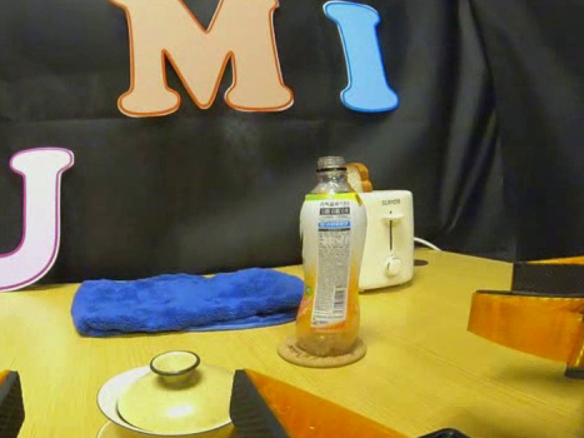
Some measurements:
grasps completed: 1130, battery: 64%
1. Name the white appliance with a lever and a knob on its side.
a toaster
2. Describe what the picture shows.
A plastic bottle on a cork coaster stands on a wooden table with a blue towel, a lidded dish and a white toaster, in front of a black cloth with large colorful letters.
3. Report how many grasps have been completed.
1130 grasps
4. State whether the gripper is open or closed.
open
5. The pale yellow teacup at pixel column 171, row 428 is how far from the camera, in centimeters? No need to be exact.
~16 cm.
6. When you look at this photo, can you tell me which of the two, the folded blue towel at pixel column 188, row 300 or the spot at pixel column 374, row 353, is positioned farther away from the camera that took it?
The folded blue towel at pixel column 188, row 300.
